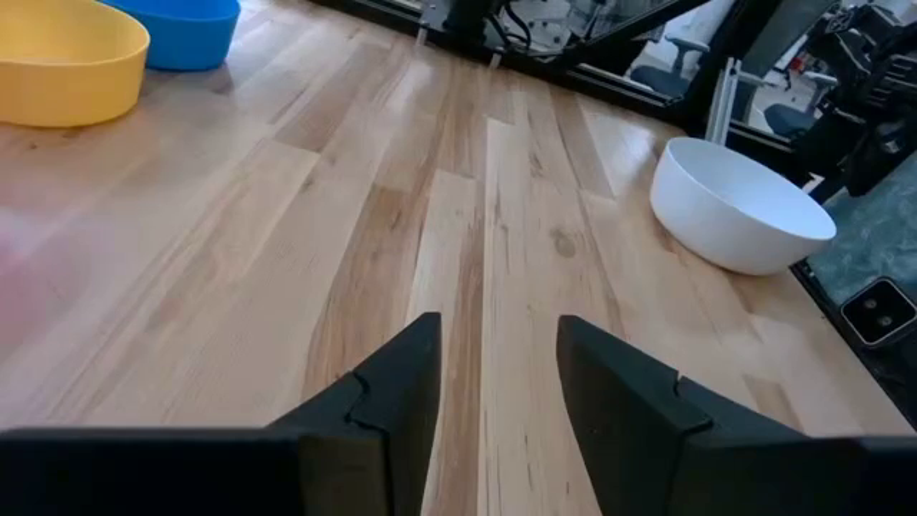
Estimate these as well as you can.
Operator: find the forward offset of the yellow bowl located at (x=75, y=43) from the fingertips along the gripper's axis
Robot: about 26.5 cm
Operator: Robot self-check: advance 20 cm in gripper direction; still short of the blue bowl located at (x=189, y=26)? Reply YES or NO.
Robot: YES
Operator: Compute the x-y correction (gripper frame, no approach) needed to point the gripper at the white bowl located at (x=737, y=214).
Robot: right: 20.8 cm, then down: 3.3 cm
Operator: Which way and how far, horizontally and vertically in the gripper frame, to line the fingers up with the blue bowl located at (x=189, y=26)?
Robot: left: 22.1 cm, then up: 10.6 cm
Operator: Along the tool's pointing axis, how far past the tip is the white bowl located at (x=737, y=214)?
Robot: about 26.2 cm
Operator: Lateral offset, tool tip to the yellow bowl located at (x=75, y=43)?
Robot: left: 28.8 cm
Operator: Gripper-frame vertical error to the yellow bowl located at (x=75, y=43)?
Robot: up: 9.1 cm
